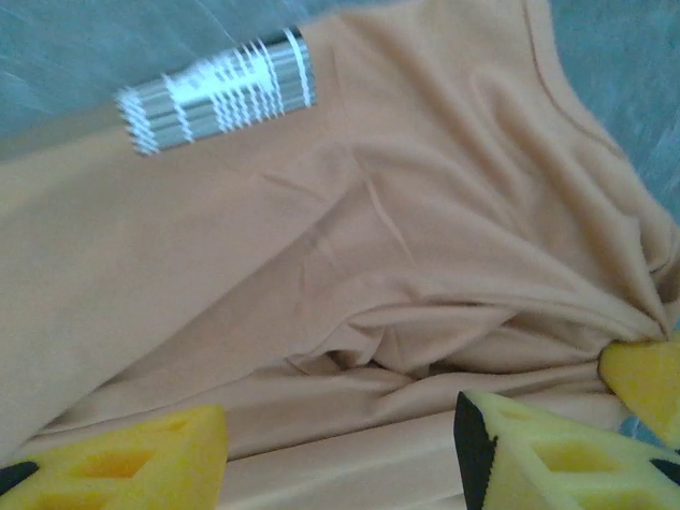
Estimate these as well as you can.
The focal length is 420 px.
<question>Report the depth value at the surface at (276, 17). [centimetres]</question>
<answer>18.1 centimetres</answer>
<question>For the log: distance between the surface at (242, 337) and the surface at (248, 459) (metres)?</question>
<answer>0.047 metres</answer>
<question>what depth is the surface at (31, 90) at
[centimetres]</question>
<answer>15.4 centimetres</answer>
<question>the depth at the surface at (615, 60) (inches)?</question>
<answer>9.3 inches</answer>
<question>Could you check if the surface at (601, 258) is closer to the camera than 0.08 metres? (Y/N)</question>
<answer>N</answer>
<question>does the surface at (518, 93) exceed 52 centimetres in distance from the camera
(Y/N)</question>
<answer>N</answer>
